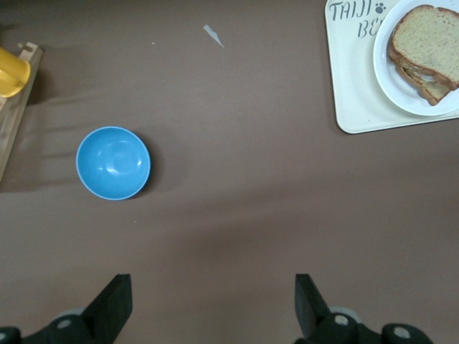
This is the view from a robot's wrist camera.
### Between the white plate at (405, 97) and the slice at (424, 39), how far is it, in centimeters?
Just about 10.2 cm.

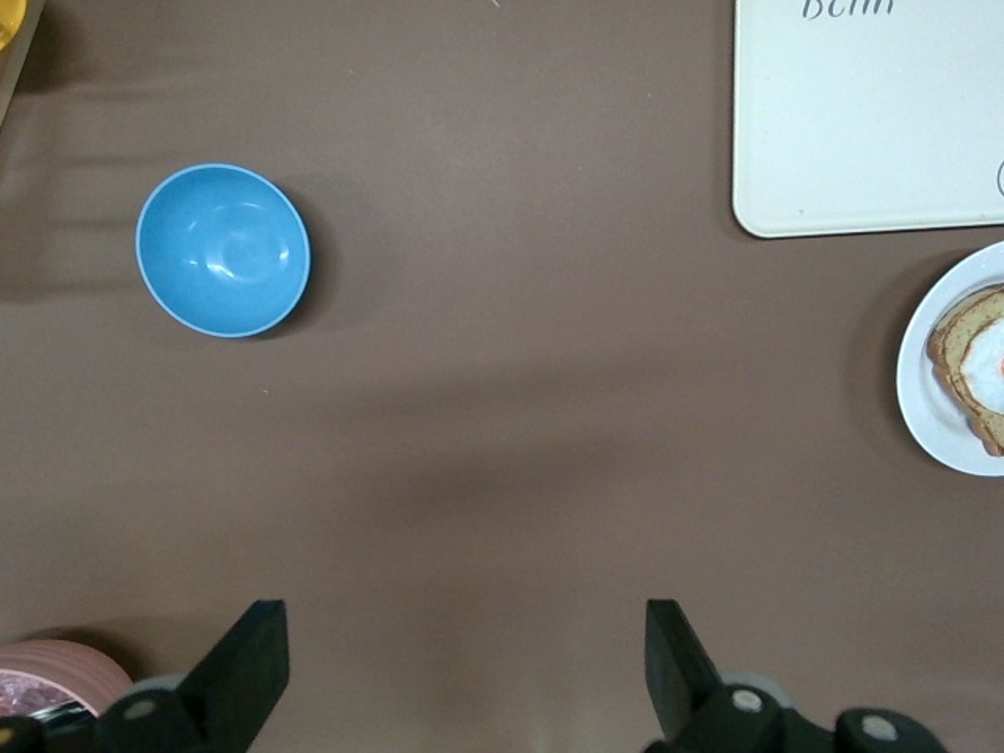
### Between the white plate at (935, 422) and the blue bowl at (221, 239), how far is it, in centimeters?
Just about 67.6 cm.

